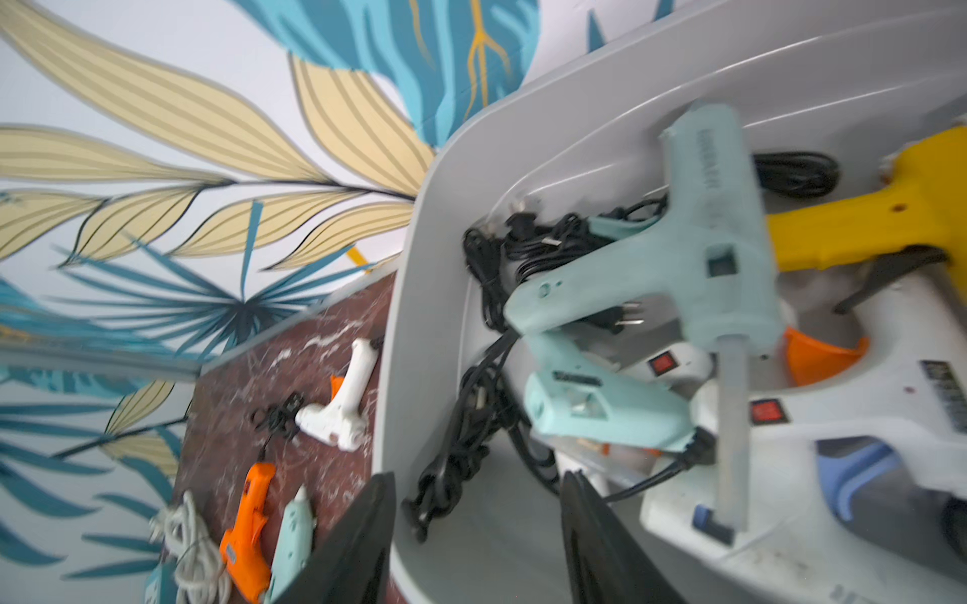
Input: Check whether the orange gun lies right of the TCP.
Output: No.
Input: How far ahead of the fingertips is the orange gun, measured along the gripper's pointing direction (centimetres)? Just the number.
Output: 15.5
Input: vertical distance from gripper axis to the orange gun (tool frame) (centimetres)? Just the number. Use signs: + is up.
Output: -33.0
